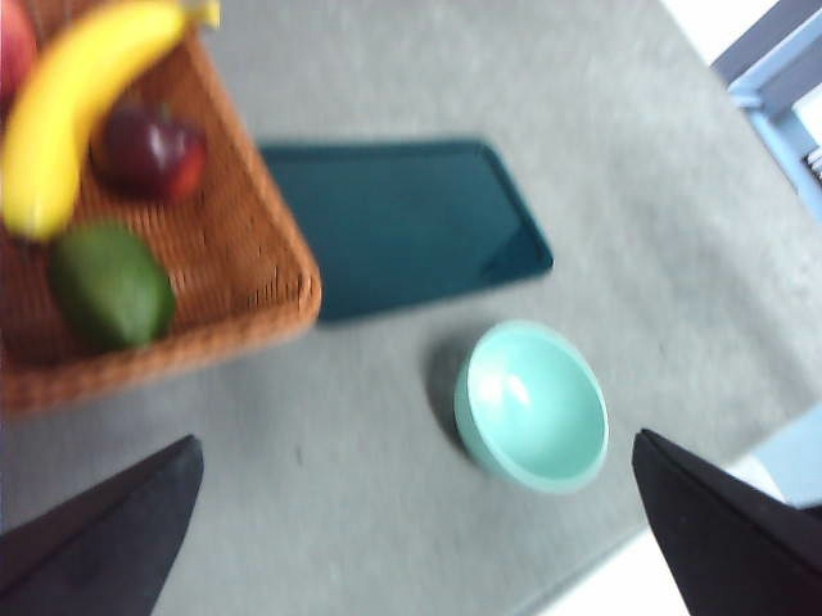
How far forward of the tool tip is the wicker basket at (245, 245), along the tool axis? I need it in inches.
10.4
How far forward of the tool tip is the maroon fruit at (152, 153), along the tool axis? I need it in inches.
9.7
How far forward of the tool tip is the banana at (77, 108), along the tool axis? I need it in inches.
10.4
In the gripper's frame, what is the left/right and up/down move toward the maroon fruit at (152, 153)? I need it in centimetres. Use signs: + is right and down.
[-15.8, -3.6]
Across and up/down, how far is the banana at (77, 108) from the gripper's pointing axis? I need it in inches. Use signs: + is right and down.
[-8.1, -2.4]
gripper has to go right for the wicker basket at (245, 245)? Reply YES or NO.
NO
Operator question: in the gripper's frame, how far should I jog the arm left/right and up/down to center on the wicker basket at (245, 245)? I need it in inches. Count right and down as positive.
[-4.5, 0.9]
